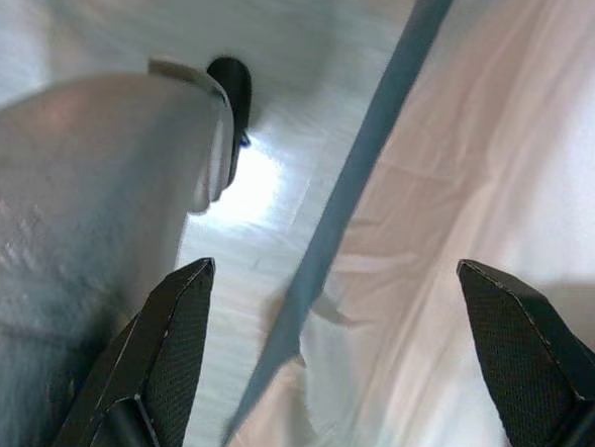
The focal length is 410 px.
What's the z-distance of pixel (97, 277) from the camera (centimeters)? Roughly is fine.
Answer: 10 cm.
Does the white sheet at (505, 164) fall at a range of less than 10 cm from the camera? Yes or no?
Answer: No.
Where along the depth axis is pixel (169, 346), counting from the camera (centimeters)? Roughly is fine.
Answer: 8 cm.
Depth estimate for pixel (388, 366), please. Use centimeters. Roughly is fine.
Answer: 31 cm.
